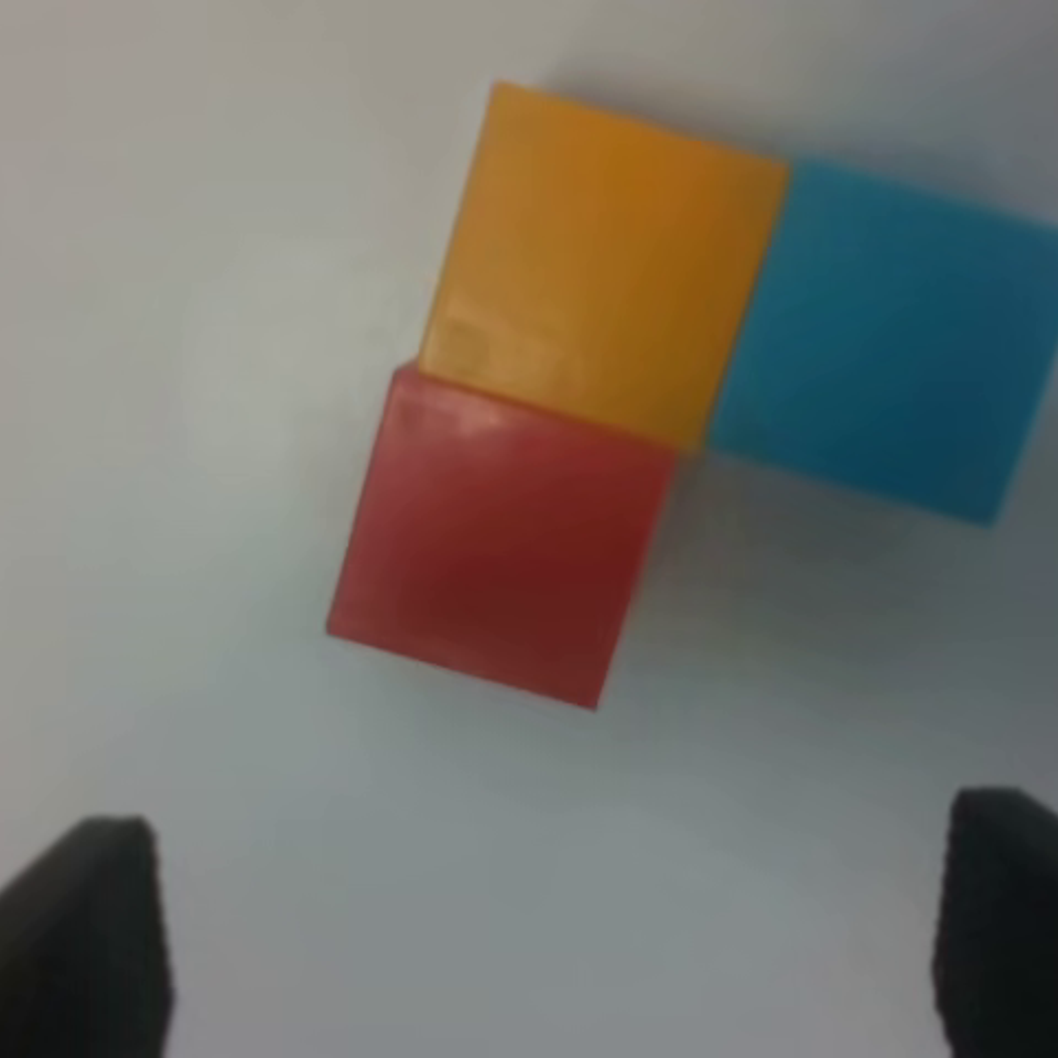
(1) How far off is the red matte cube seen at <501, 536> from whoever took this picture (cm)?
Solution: roughly 19 centimetres
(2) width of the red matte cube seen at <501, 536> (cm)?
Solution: roughly 4 centimetres
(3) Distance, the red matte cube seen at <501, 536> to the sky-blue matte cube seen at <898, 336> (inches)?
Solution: roughly 2 inches
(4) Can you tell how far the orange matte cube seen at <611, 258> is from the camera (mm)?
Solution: roughly 177 millimetres
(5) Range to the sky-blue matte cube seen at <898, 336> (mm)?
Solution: roughly 178 millimetres
